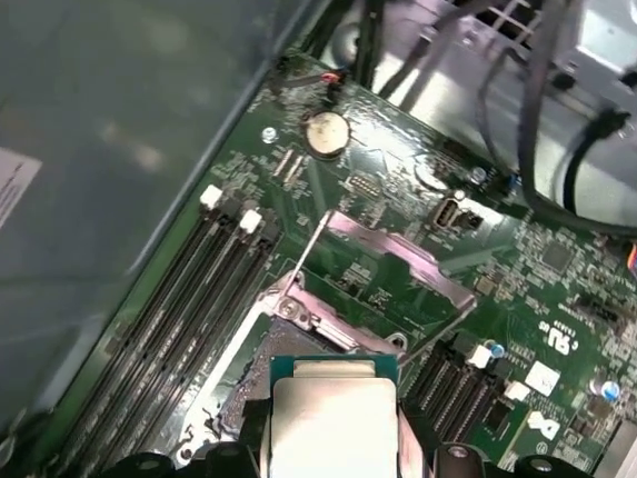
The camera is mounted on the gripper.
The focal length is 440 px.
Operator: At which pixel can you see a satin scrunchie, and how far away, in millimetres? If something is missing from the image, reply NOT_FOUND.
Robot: NOT_FOUND
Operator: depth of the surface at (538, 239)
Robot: The depth is 210 millimeters.
